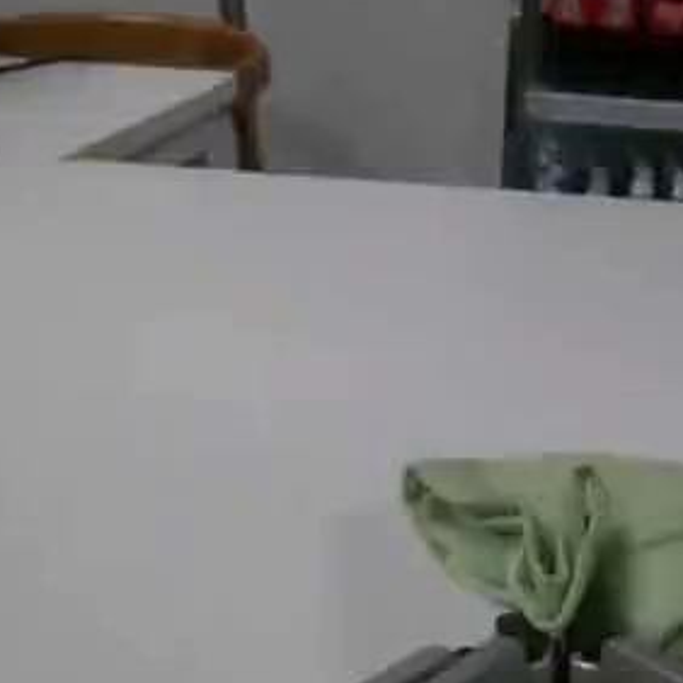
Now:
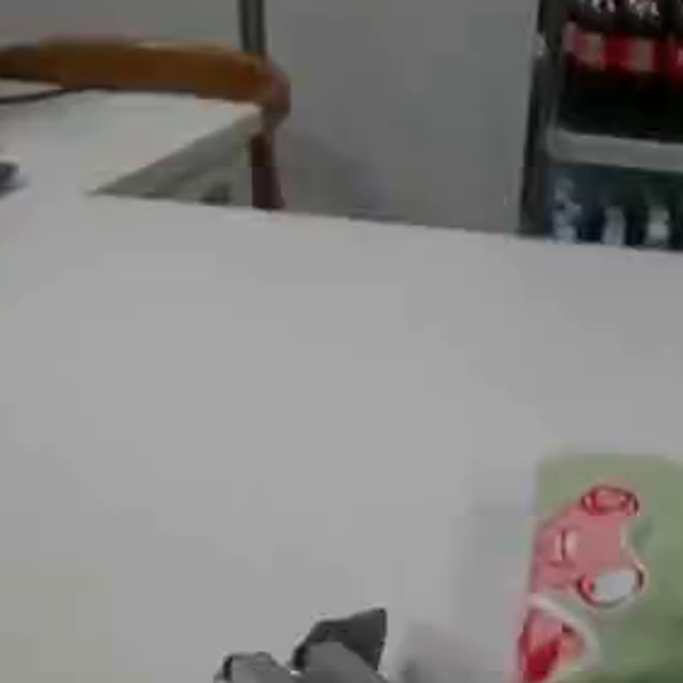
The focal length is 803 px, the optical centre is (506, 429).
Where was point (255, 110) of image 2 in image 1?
[230, 76]
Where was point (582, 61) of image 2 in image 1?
[559, 19]
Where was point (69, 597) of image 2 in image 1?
[30, 526]
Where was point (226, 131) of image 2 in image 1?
[201, 98]
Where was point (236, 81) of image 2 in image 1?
[212, 50]
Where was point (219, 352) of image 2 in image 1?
[184, 303]
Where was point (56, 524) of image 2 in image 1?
[20, 462]
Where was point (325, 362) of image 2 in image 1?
[289, 309]
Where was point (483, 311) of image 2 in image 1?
[447, 258]
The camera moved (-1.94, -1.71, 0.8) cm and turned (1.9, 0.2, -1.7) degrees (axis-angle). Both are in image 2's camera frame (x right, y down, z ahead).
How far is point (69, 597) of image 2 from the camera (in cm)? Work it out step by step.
Same point in image 1: (30, 526)
Lens distortion: small
With the camera's turn undone = (30, 526) rotated by (-1.9, -0.2, 1.7) degrees = (21, 539)
Disparity in y = 539 − 597 = -58 px
Pixels from centre = 539 − 429 = 110 px
Depth = (focal length × move down − pixels from centre × move ahead) / disparity = (803 × (-1.71) − 110 × 0.8) / (-58) = (-1373.13 − 88) / (-58) = -1461.13 / (-58) = 25.2 cm
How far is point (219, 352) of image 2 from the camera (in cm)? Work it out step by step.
Same point in image 1: (184, 303)
Lens distortion: small
With the camera's turn undone = (184, 303) rotated by (-1.9, -0.2, 1.7) degrees = (186, 321)
Disparity in x = 186 − 219 = -33 px
Pixels from centre = 186 − 506 = -320 px
Depth = (focal length × move right − pixels from centre × move ahead) / disparity = (803 × (-1.94) − (-320) × 0.8) / (-33) = (-1557.82 − (-256)) / (-33) = -1301.82 / (-33) = 39.4 cm
